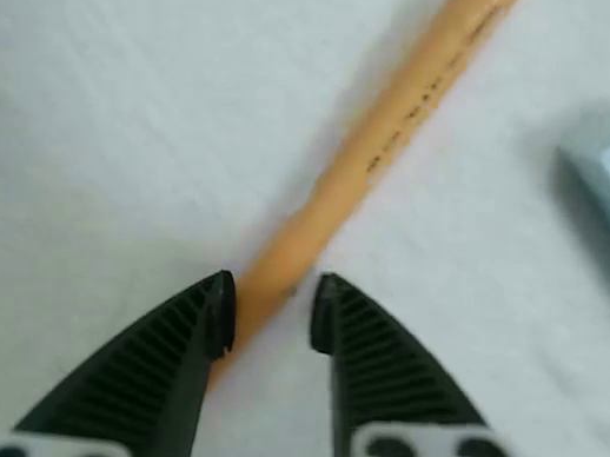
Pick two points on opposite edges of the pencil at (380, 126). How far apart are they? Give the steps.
True size ≈ 1.3 cm
Edge pixels: (362, 113), (406, 145)
Size in the image = sqrt((406 - 362)^2 + (145 - 113)^2) = 54 px
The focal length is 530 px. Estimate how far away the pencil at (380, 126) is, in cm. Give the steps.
Distance from the camera = focal length * true size / size in the image = 530 * 1.3 / 54 = 12.8 cm
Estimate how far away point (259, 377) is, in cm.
15.7
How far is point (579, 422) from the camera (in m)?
0.152
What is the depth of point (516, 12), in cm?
12.5
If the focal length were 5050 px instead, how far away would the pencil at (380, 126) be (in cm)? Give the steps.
Distance from the camera = focal length * true size / size in the image = 5050 * 1.3 / 54 = 121.6 cm
